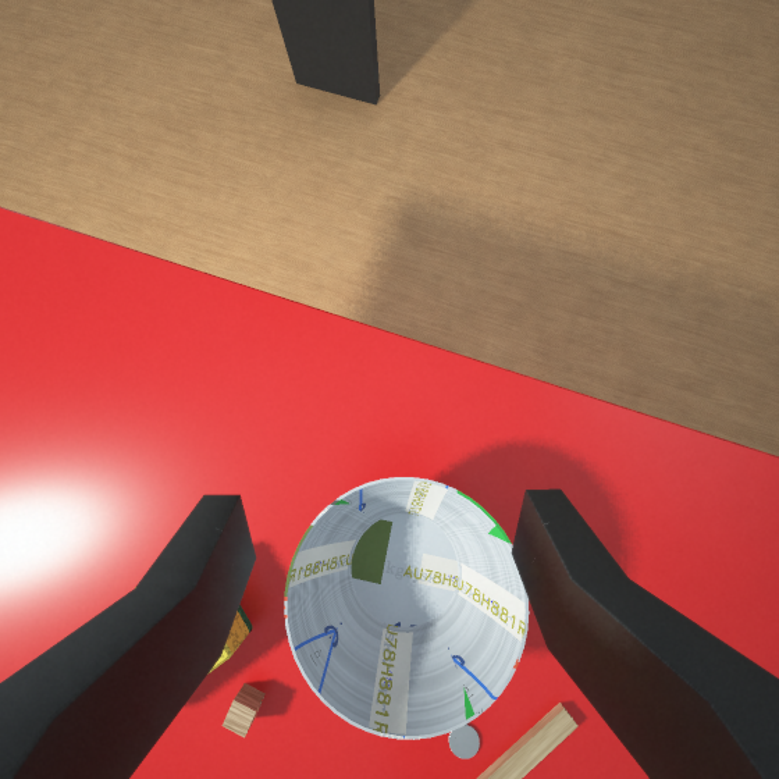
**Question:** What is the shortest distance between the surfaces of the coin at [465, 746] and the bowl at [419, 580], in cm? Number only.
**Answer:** 6.9

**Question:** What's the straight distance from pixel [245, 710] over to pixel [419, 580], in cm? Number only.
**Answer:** 15.8

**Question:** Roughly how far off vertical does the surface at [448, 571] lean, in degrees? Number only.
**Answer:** 90

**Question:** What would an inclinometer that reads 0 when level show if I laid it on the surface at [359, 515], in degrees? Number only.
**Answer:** 58

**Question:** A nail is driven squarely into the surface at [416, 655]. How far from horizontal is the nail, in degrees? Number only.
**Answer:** 33

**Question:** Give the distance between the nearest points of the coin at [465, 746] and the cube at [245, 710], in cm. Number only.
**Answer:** 14.7

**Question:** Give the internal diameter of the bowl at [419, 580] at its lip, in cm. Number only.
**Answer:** 15.2

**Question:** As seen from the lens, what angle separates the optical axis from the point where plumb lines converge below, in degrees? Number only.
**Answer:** 8

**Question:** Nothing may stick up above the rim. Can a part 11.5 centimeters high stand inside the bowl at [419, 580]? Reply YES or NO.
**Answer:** NO

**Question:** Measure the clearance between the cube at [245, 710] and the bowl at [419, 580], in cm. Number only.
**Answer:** 8.3

